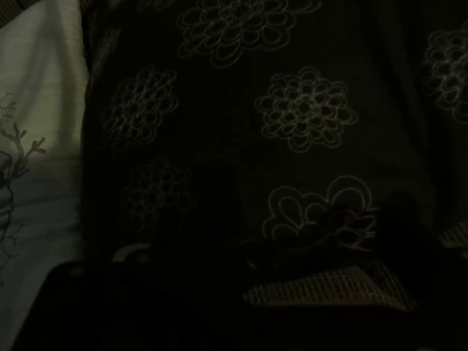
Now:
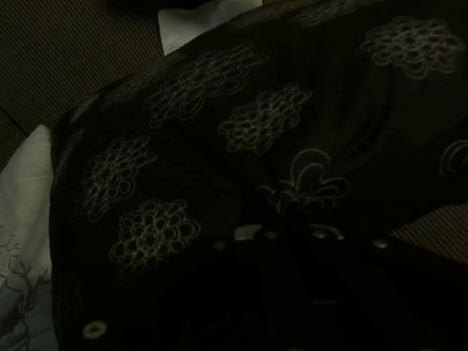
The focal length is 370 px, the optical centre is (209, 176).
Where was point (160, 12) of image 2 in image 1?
out of view
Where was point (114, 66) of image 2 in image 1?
out of view
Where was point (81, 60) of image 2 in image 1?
out of view
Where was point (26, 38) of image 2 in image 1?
out of view
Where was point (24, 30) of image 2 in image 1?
out of view
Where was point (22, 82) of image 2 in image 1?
out of view
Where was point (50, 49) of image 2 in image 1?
out of view
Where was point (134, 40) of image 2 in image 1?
out of view
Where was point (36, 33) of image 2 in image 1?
out of view
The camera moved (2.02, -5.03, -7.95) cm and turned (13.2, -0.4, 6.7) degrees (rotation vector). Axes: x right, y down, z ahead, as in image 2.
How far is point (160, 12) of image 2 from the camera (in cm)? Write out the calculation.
Same point in image 1: out of view, so can't triangulate
Estimated depth ≈ 54.6 cm
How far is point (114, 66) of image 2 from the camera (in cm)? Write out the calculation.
Same point in image 1: out of view, so can't triangulate
Estimated depth ≈ 56.1 cm
